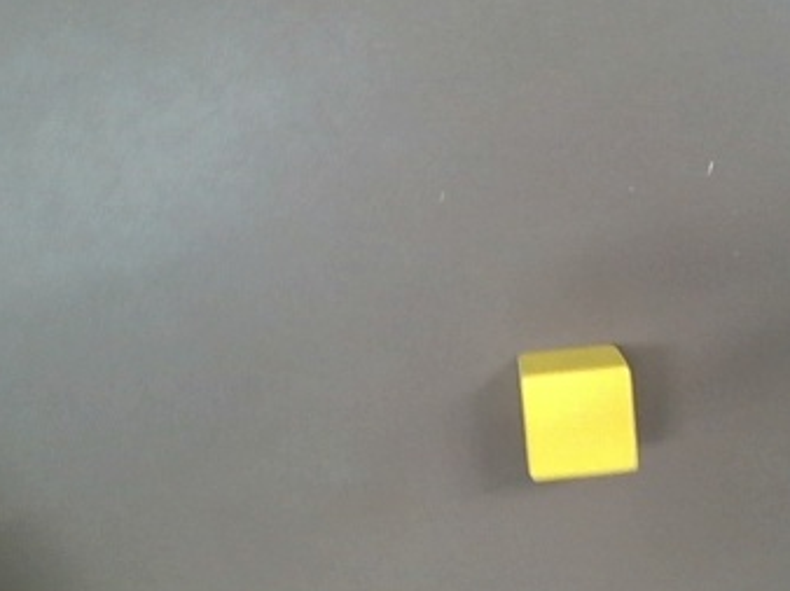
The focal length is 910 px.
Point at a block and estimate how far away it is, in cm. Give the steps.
Pixel: (576, 388)
Edge pixels: (573, 350), (584, 475)
Apparent size = √((584 − 573)² + (475 − 350)²) = 125 px
Actual size ≈ 5.9 cm
Distance from the camera = focal length × actual size / apparent size = 910 × 5.9 / 125 = 43.0 cm
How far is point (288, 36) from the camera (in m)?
0.42
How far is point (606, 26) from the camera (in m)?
0.42
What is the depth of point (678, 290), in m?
0.45
